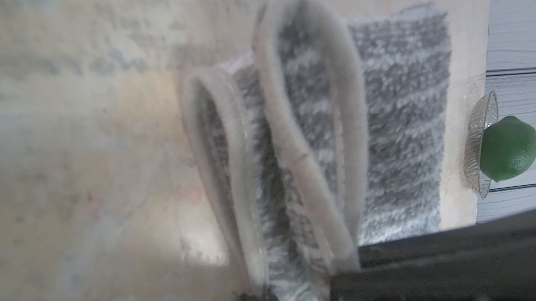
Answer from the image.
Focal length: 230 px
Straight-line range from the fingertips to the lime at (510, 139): 438 mm.
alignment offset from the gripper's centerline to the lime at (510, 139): Right by 368 mm, down by 26 mm.
